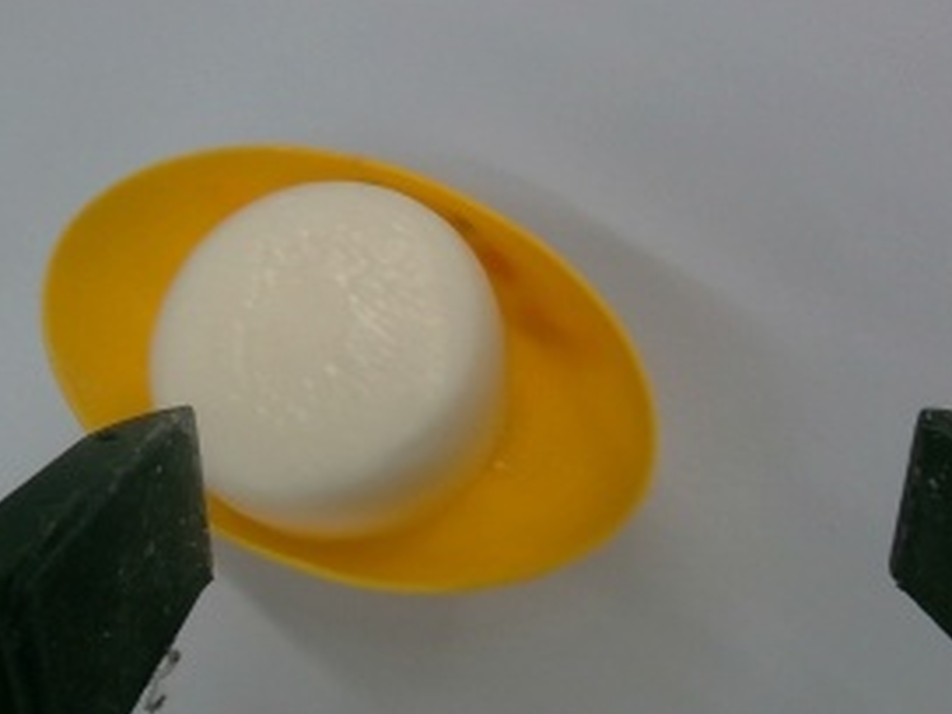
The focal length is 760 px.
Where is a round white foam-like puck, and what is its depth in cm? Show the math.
Position in the image: (327, 341)
Endpoints: (243, 212), (428, 509)
Apparent span = √((428 − 243)² + (509 − 212)²) = 350 px
Real span ≈ 7.5 cm
Depth = focal length × real span / apparent span = 760 × 7.5 / 350 = 16.3 cm
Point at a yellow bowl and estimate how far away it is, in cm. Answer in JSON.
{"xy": [554, 495], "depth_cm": 17.2}
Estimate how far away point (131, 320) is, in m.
0.168
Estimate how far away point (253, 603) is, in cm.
18.3
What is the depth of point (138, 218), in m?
0.164
